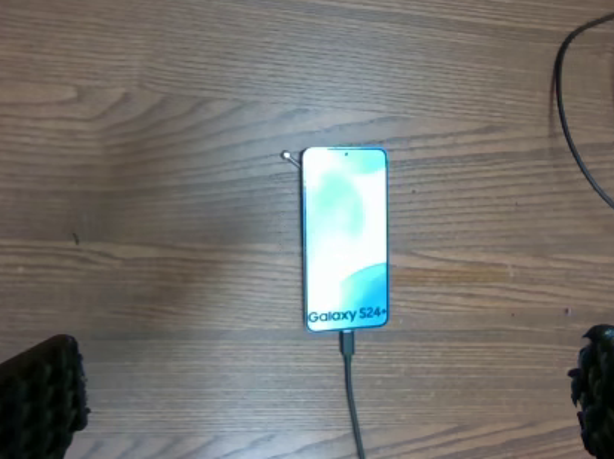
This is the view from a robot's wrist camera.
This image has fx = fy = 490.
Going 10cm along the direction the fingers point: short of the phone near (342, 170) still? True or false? true
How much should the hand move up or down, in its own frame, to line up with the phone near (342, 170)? 9.2cm down
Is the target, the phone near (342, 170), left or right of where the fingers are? right
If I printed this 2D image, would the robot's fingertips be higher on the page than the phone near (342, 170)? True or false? false
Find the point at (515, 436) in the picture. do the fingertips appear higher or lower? higher
